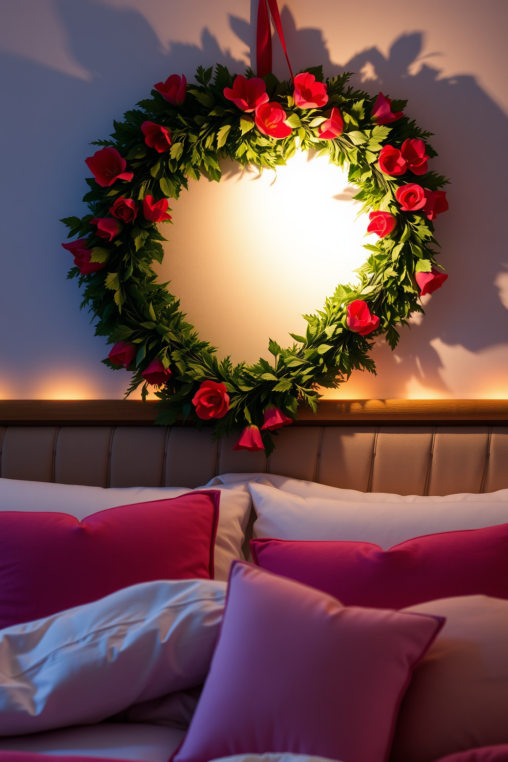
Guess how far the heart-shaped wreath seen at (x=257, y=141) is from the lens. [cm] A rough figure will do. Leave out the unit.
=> 118
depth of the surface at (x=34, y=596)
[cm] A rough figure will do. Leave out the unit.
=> 93
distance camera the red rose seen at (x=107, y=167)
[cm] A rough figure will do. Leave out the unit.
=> 116
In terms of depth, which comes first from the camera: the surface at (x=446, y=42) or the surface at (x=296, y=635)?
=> surface at (x=296, y=635)
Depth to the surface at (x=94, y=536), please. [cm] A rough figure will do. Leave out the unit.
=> 97
